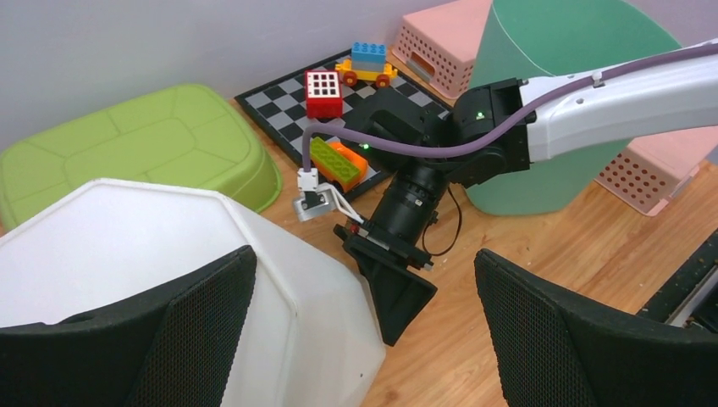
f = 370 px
In this image, how far are the gripper's fingertips from the green brick (millimeters)?
Answer:
About 426 mm.
